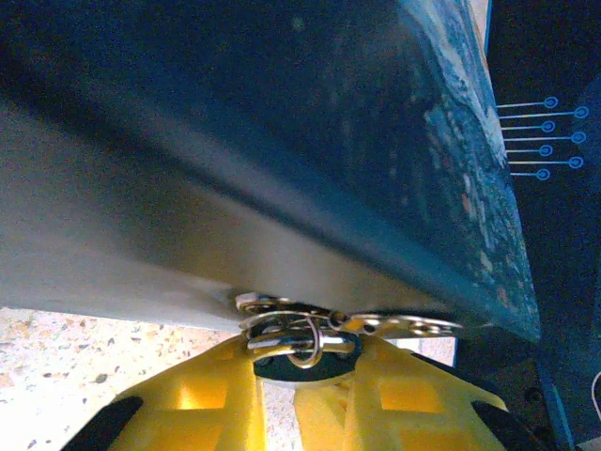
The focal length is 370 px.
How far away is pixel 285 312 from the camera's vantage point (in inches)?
3.08

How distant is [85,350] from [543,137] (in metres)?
0.655

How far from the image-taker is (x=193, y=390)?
7.1cm

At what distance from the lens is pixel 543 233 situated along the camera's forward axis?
1.832ft

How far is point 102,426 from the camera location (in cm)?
5.6

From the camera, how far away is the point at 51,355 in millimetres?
108

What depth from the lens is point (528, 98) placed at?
57.6 centimetres

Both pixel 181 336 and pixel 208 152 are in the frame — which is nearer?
pixel 208 152

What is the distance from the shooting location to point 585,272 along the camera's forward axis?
1.728ft

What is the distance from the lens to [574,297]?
0.534m

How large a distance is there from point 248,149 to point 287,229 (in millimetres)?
11

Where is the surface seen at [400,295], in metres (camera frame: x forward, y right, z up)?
(0.066, 0.018, -0.013)

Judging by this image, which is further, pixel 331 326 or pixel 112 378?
pixel 112 378

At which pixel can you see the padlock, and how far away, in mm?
(303, 369), 86 mm

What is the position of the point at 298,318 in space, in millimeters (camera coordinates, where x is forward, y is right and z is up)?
(79, 0, -20)

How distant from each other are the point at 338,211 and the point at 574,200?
636 millimetres

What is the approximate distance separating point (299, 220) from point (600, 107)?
2.197ft

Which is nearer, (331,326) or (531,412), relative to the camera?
(331,326)
